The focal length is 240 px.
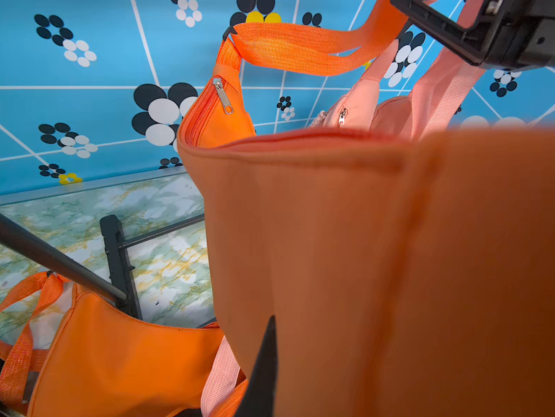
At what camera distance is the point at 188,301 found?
1.401ft

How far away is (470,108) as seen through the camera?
65.3 cm

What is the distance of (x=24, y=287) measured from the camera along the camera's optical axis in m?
0.391

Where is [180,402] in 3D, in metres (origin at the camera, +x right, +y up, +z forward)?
(-0.128, -0.239, 0.329)

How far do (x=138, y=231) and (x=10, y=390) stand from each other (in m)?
0.239

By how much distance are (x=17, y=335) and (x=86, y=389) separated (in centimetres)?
14.9

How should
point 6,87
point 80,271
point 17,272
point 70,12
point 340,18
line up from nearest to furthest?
point 80,271, point 70,12, point 6,87, point 17,272, point 340,18

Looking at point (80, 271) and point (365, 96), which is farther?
point (365, 96)

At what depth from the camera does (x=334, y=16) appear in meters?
0.448

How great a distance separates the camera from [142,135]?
0.493m

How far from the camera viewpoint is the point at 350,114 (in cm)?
38.8

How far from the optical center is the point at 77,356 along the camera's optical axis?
1.096 feet

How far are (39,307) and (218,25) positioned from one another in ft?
1.670

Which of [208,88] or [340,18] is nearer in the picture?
[208,88]

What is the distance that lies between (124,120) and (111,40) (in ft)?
0.452

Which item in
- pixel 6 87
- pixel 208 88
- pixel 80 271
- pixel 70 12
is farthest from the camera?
pixel 6 87

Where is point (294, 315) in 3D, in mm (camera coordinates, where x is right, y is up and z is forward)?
(6, -36, 88)

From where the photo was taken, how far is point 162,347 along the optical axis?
0.354m

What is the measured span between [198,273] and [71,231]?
9.56 inches

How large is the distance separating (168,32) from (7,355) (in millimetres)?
484

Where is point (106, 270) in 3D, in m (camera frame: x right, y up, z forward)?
(-0.298, -0.101, 0.426)

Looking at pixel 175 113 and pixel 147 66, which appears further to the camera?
pixel 175 113

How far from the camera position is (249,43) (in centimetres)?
26.1
